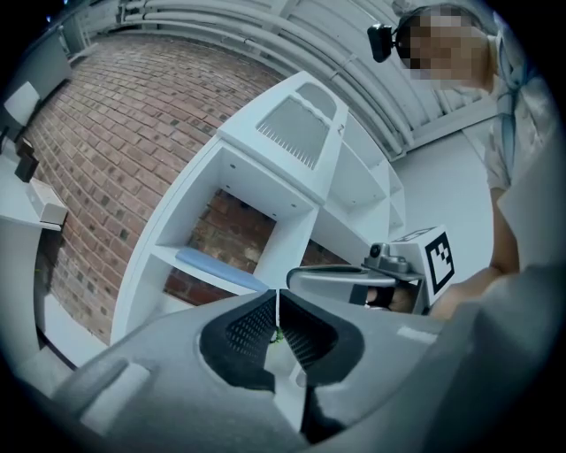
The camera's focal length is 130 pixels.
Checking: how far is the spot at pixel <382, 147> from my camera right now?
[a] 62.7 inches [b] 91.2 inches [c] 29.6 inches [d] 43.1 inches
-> d
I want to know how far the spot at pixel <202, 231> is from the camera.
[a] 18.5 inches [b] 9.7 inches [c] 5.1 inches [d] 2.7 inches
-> a
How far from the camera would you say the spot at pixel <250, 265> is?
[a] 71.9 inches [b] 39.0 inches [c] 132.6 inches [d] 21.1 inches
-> d
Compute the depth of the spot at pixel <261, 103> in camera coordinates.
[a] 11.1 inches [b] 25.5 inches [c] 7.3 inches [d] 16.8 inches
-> a
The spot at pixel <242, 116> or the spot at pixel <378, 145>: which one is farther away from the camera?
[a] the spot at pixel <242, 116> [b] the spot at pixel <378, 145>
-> b
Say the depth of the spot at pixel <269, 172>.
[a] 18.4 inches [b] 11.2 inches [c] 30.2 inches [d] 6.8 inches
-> b
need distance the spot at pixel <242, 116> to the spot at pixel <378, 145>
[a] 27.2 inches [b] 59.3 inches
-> b
